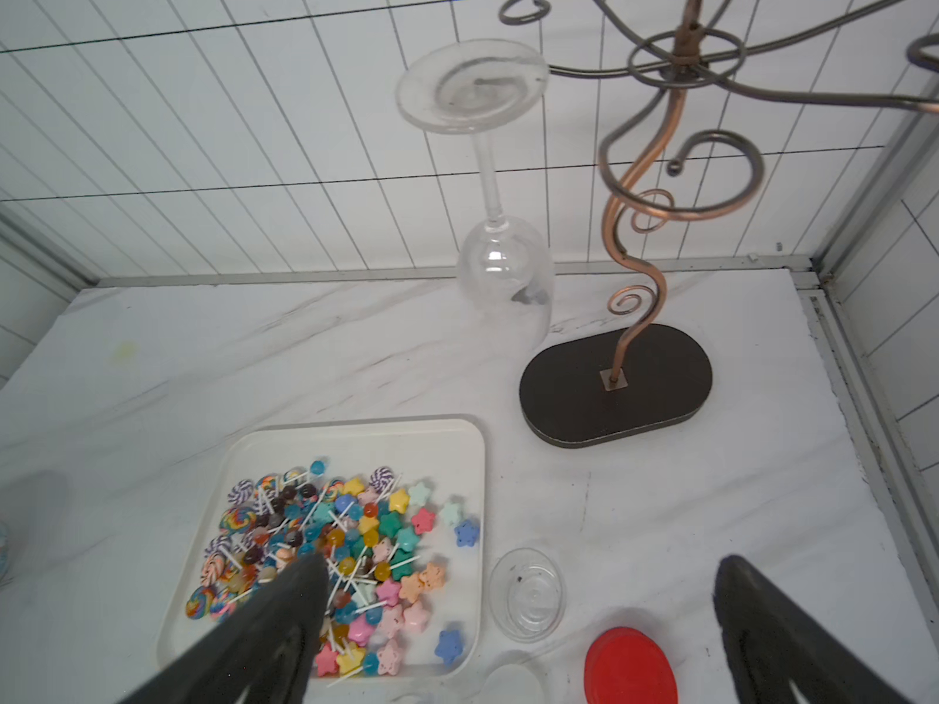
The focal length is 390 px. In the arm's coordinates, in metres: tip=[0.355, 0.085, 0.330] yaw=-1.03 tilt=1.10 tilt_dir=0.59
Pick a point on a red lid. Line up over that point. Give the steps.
Red lid: at (630, 668)
Spot straight below the gripper: (551, 638)
Gap right in the image ≈ 0.061 m
Gap up in the image ≈ -0.019 m
Image right, in the arm's axes = (cos(yaw), sin(yaw)) = (cos(-1.03), sin(-1.03)) = (0.515, -0.857)
Image up, in the arm's axes = (-sin(yaw), cos(yaw)) = (0.857, 0.515)
Move = gap right * image right + gap up * image up = 0.061 * (0.515, -0.857) + (-0.019) * (0.857, 0.515) = (0.015, -0.062) m
Goal = tip + move = (0.355, 0.085) + (0.015, -0.062) = (0.370, 0.023) m
Distance to move = sqrt(0.015^2 + (-0.062)^2) = 0.064 m
Lined up before the move (within 0.02 m)? 0.064 >= 0.02, so no
